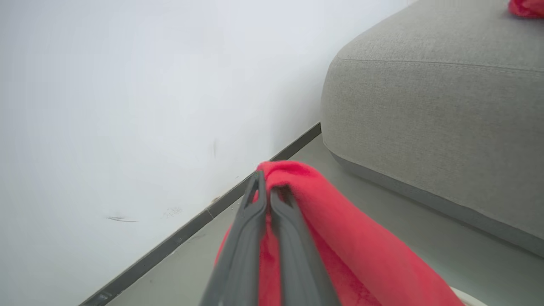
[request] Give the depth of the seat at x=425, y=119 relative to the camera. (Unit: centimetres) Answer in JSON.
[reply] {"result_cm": 32.2}
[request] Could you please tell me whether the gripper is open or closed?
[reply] Closed, pinching something
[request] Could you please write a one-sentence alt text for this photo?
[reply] A gripper holds a piece of red fabric in a room with a white wall and a grey upholstered piece of furniture.
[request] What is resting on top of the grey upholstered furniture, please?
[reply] A red item, partly in view
